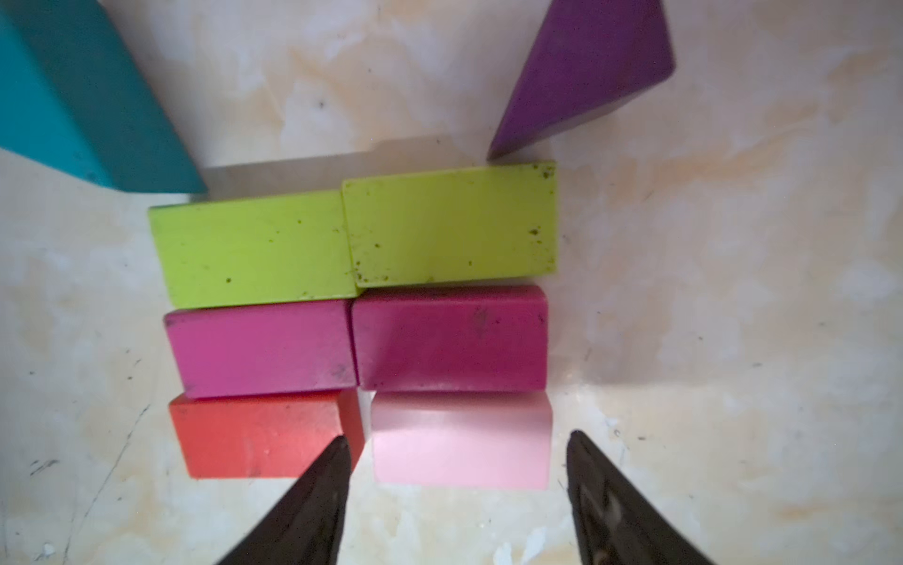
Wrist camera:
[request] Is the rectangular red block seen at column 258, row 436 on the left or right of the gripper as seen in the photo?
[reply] Left
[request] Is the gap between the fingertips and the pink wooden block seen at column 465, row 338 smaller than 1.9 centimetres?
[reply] No
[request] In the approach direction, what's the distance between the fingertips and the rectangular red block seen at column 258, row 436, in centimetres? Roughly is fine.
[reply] 1 centimetre
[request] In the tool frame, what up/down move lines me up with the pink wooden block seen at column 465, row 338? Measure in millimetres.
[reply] Up 29 millimetres
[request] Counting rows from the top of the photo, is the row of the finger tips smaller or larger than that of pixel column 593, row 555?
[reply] Smaller
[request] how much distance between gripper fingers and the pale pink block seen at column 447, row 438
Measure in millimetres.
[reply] 11 millimetres
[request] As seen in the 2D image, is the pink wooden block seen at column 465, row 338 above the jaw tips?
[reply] Yes
